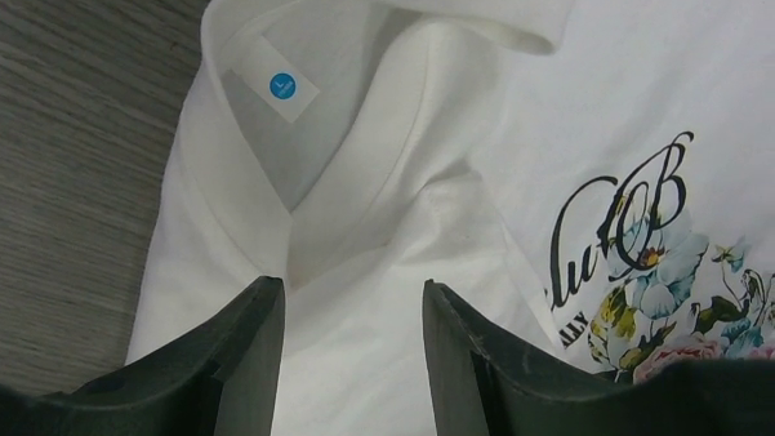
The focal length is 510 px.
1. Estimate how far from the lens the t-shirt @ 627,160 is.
21.8cm
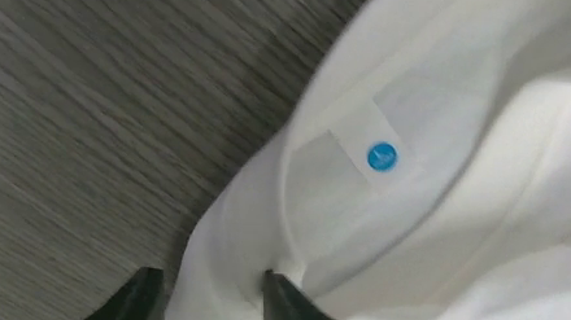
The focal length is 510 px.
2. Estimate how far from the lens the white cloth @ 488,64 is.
14.6cm
